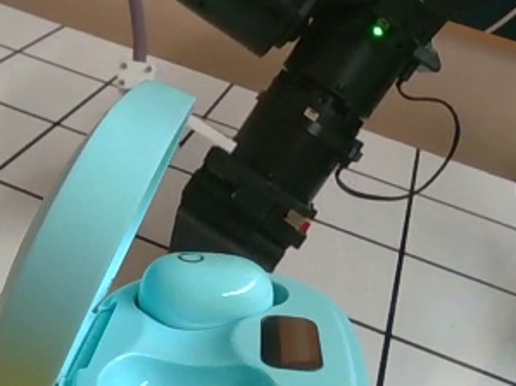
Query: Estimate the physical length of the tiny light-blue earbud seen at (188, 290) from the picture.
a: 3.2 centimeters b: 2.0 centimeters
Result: b
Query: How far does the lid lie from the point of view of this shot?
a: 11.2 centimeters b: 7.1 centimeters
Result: b
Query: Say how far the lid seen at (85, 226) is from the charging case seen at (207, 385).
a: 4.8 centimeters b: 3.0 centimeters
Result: b
